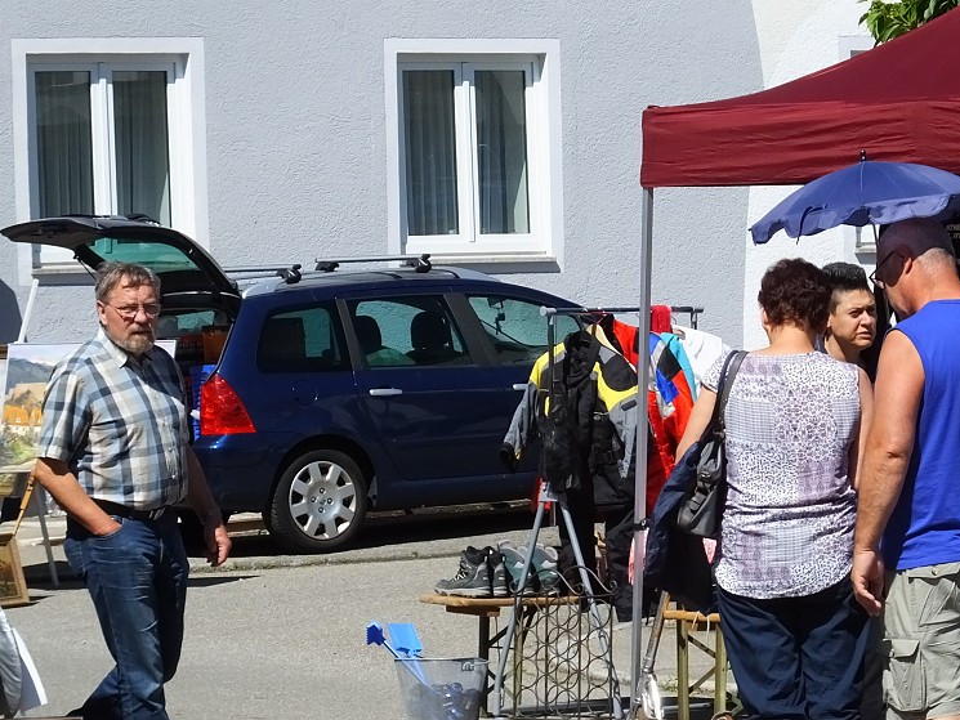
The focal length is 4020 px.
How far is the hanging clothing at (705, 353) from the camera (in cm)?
1919.9
